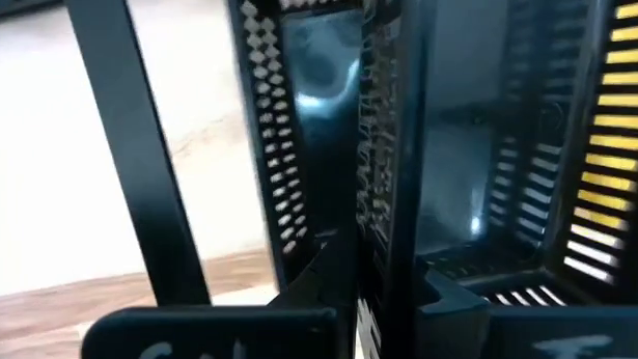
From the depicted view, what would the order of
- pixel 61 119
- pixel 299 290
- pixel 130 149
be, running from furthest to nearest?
pixel 61 119
pixel 130 149
pixel 299 290

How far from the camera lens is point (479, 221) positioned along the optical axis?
0.212m

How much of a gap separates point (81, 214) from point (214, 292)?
0.383ft

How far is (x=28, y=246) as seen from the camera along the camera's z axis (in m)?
0.261

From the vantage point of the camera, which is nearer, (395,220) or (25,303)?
(395,220)

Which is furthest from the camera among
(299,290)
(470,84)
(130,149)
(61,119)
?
(61,119)

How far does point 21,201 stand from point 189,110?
149 millimetres

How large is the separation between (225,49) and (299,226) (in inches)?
5.45

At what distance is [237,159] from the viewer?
0.246 metres

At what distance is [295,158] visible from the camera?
7.53 inches

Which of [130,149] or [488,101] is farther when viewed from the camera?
[488,101]

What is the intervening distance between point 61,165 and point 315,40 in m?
0.210

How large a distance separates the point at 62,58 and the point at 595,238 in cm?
36.0

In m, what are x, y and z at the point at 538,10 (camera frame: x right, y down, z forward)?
(0.124, -0.095, 0.185)

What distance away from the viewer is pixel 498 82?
0.194m

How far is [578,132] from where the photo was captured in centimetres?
18.6

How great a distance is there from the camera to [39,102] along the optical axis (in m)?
0.246

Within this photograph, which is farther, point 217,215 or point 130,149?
point 217,215

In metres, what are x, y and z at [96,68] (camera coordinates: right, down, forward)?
(-0.058, -0.029, 0.089)

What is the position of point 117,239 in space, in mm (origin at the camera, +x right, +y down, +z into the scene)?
(-154, 46, 258)

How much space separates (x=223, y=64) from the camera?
238 mm

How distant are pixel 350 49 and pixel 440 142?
7.8cm

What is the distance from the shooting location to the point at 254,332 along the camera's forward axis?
0.118ft
